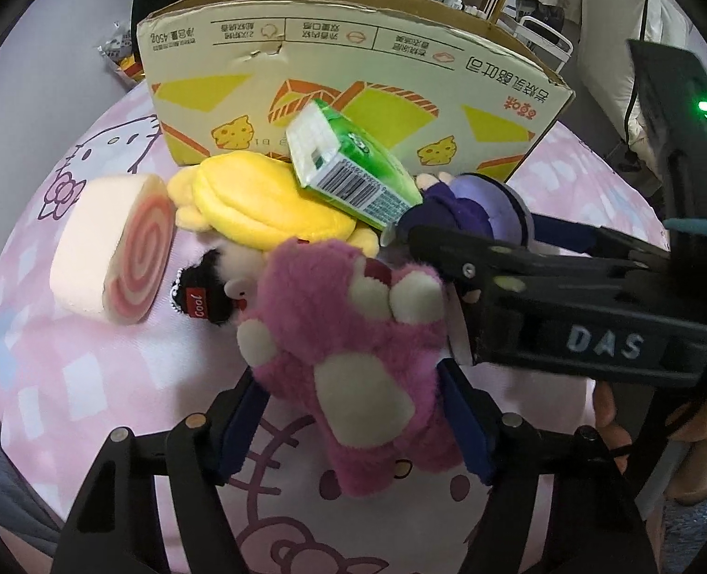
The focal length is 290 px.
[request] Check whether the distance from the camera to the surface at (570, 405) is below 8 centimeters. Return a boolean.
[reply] false
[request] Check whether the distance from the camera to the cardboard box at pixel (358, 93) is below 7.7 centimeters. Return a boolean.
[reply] false
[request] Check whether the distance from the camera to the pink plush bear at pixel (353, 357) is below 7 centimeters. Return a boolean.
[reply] false
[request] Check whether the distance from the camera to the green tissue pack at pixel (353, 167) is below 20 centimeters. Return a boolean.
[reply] true
